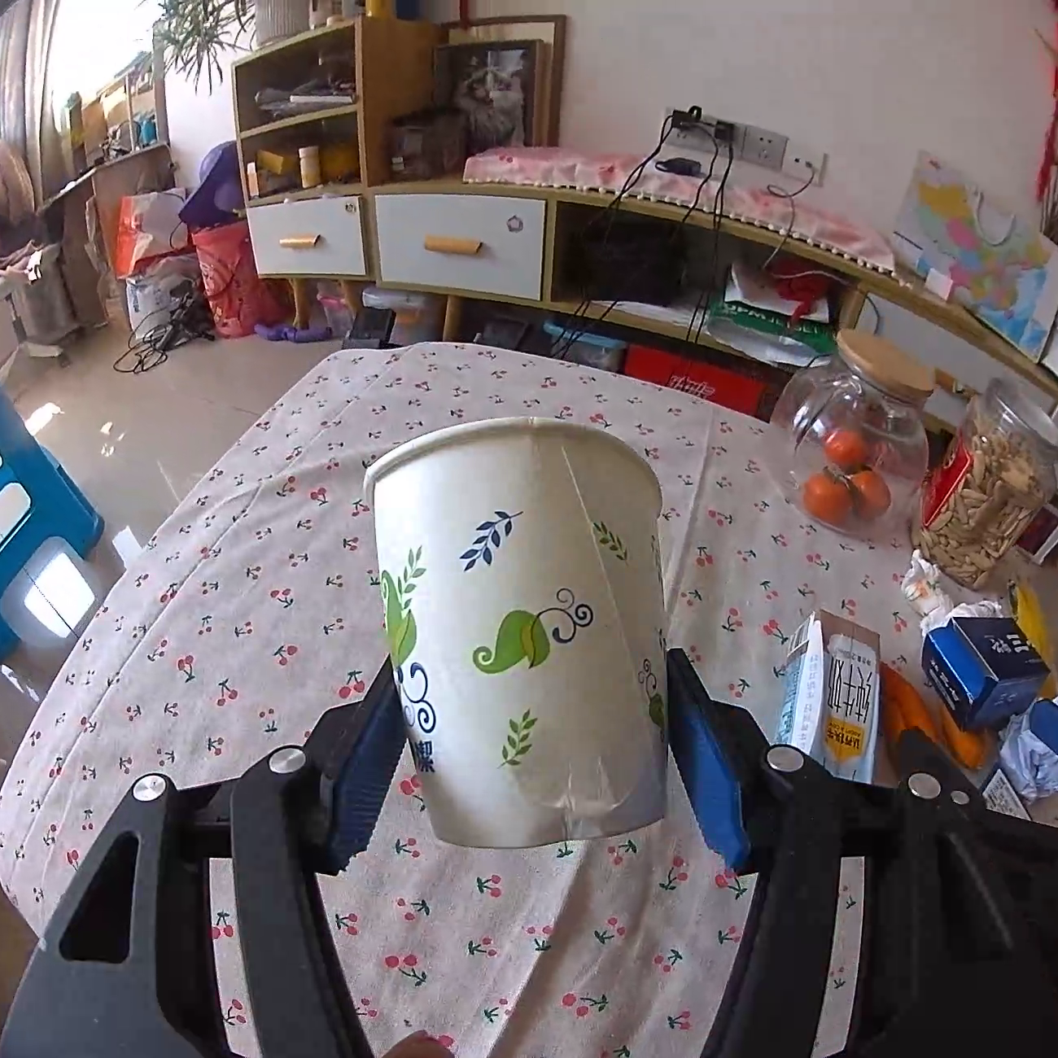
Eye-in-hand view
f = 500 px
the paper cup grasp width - 0.058 meters
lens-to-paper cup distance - 0.091 meters
